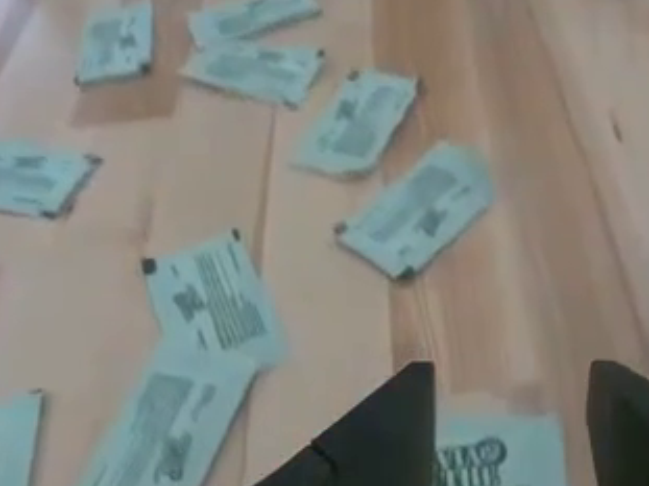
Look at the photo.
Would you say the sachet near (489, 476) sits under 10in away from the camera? Yes
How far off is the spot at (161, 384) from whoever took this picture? About 8.7in
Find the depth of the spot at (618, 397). About 3.3in
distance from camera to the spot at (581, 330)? About 7.9in
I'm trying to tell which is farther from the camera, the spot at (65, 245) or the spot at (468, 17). The spot at (468, 17)
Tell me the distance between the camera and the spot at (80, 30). About 14.6in
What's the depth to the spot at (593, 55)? About 11.3in
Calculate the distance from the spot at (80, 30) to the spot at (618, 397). About 13.9in
